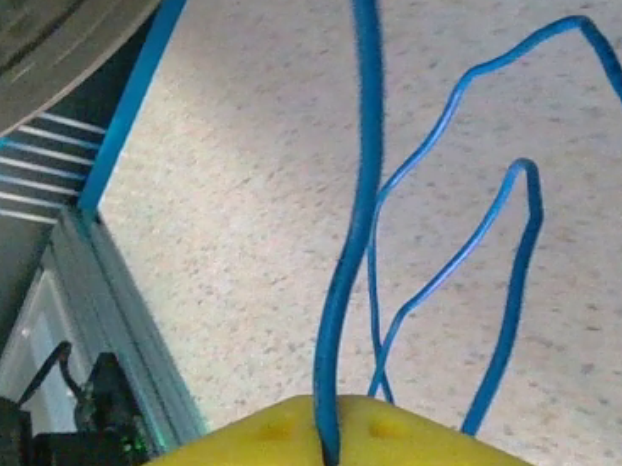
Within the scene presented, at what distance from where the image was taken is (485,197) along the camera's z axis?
0.946 ft

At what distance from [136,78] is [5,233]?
20.9 cm

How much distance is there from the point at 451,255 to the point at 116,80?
462 mm

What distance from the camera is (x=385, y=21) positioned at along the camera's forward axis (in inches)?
14.07

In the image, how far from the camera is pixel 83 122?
0.656m

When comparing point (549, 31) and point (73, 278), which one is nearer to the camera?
point (549, 31)

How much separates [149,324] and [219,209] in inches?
4.38

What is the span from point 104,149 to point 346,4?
1.190 ft

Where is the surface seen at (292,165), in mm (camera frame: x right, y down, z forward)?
(-11, -42, 401)

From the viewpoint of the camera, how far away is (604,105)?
252 mm

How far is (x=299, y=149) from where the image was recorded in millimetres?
398

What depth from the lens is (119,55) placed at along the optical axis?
2.089 ft

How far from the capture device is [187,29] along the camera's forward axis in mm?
547

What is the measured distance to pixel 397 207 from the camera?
12.93 inches

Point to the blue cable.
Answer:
(370,110)

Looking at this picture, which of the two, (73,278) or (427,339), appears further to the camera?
(73,278)

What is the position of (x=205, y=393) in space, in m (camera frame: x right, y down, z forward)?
(-0.066, 0.101, 0.428)

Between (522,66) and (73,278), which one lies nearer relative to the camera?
(522,66)
